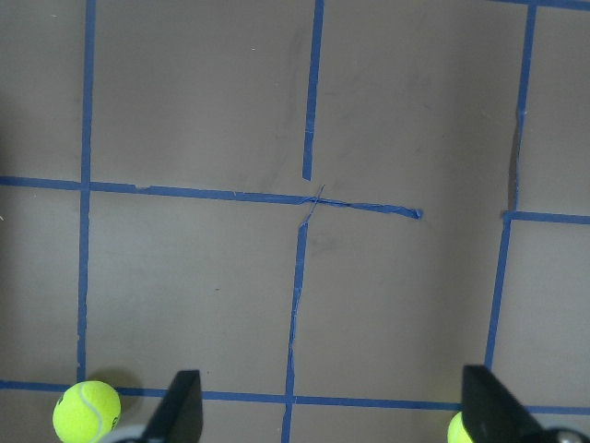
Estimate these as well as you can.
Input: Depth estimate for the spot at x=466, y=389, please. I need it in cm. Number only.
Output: 14.1
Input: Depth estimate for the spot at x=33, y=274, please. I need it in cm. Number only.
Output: 48.5
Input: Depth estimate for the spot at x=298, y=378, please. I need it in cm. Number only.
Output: 51.5
